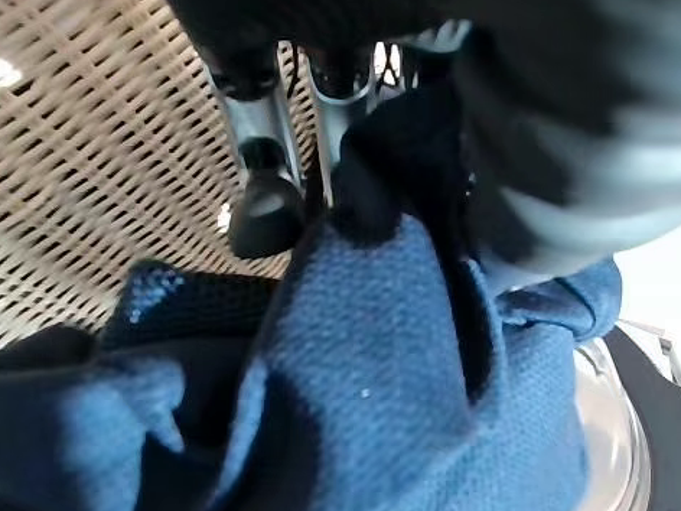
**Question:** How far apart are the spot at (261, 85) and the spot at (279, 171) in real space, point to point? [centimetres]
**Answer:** 2.3 cm

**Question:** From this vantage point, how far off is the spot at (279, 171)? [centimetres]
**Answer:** 12.7 cm

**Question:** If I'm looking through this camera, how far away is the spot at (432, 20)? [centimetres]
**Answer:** 7.1 cm

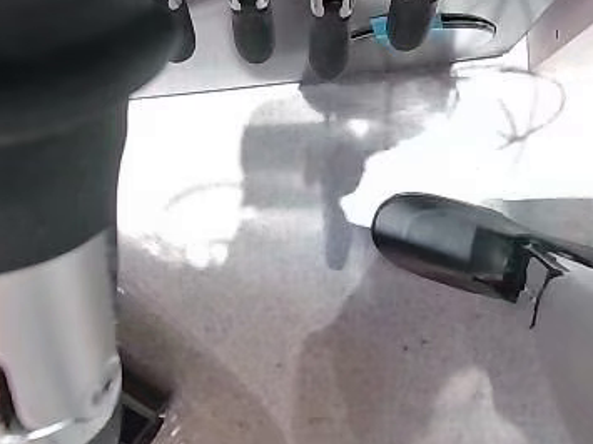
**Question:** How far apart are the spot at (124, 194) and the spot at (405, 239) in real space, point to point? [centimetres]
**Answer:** 29.2 cm

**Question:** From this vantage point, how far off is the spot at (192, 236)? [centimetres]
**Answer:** 54.0 cm

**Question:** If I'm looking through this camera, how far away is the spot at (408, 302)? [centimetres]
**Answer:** 52.2 cm

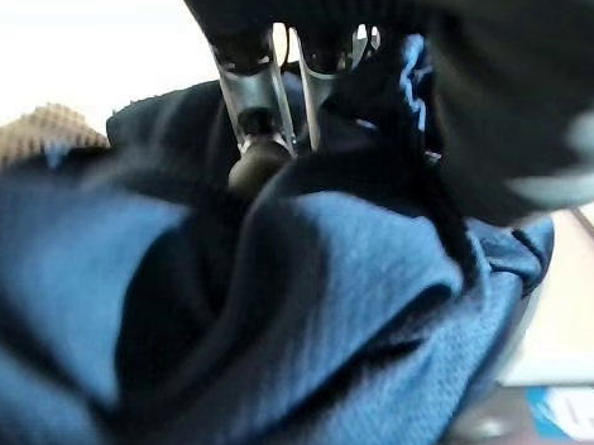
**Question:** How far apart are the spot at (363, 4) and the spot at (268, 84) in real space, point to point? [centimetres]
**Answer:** 5.1 cm

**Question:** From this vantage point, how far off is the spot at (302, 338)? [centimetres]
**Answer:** 7.3 cm

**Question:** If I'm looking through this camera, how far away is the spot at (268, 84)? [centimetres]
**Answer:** 11.2 cm

